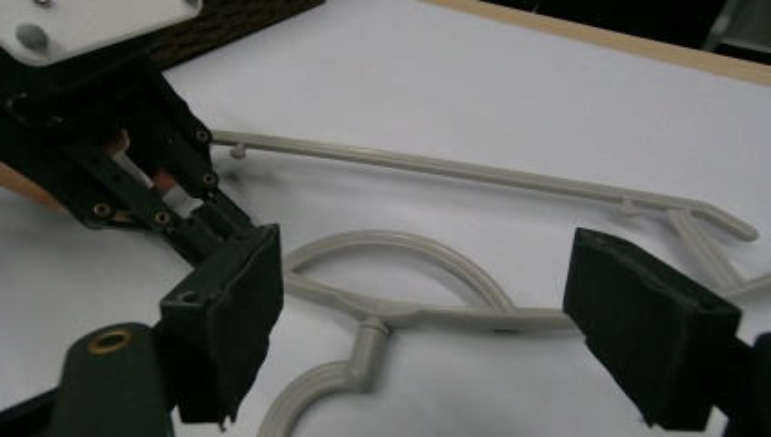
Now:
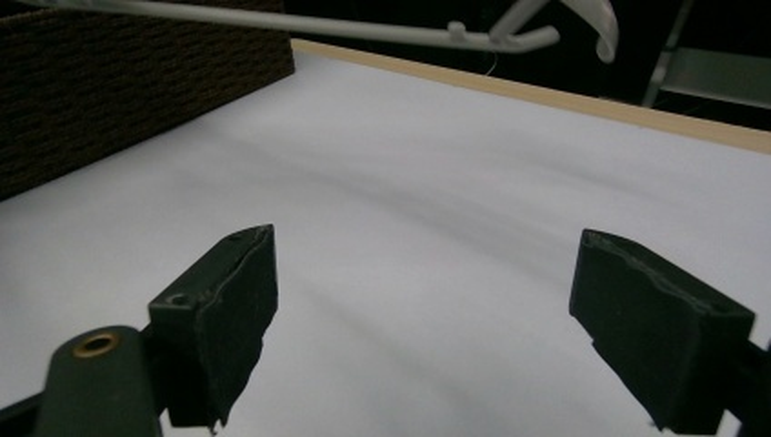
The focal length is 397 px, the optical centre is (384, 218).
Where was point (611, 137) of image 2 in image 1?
[680, 84]
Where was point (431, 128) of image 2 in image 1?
[475, 66]
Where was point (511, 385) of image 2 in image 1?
[559, 343]
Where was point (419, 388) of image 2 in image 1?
[458, 340]
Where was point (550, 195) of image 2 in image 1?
[606, 145]
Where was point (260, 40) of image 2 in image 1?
out of view
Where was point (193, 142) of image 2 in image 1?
[218, 72]
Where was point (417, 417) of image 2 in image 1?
[456, 370]
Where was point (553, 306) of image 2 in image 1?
hidden
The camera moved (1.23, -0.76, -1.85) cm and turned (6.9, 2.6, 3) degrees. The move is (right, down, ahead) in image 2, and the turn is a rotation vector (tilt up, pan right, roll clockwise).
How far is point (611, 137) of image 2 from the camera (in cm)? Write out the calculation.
Same point in image 1: (680, 84)
Lens distortion: small
With the camera's turn undone = (680, 84) rotated by (-6.9, -2.6, -3) degrees = (638, 125)
Shift in x = 638 − 611 = 27 px
Pixels from centre = 638 − 384 = 254 px
Depth = (focal length × move right − pixels from centre × move ahead) / shift = (397 × 1.23 − 254 × (-1.85)) / 27 = (488.31 − (-469.9)) / 27 = 958.21 / 27 = 35.5 cm
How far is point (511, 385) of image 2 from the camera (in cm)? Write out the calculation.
Same point in image 1: (559, 343)
Lens distortion: small
With the camera's turn undone = (559, 343) rotated by (-6.9, -2.6, -3) degrees = (553, 385)
Shift in x = 553 − 511 = 42 px
Pixels from centre = 553 − 384 = 169 px
Depth = (focal length × move right − pixels from centre × move ahead) / shift = (397 × 1.23 − 169 × (-1.85)) / 42 = (488.31 − (-312.65)) / 42 = 800.96 / 42 = 19.1 cm
